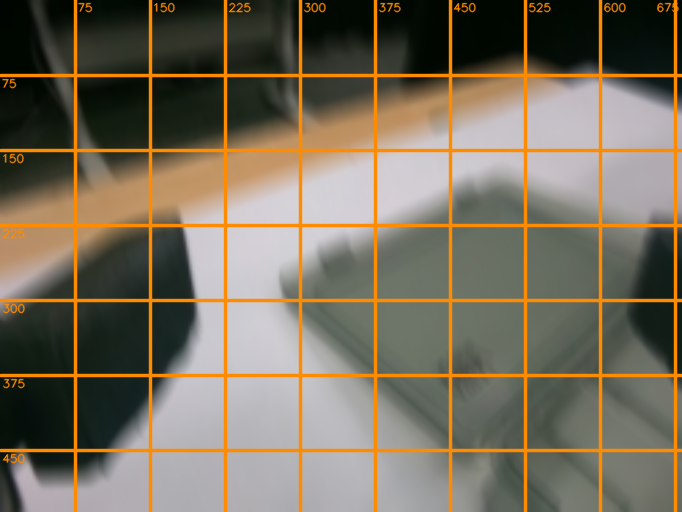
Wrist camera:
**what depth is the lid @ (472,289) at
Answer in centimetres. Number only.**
26.9

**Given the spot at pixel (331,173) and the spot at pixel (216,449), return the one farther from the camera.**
spot at pixel (331,173)

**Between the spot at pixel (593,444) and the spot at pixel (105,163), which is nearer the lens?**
spot at pixel (593,444)

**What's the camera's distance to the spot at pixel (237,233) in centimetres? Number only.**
29.9

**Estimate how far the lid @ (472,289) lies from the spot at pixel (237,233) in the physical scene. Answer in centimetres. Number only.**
14.9

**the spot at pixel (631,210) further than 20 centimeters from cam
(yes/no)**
yes

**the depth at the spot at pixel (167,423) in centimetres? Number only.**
20.2

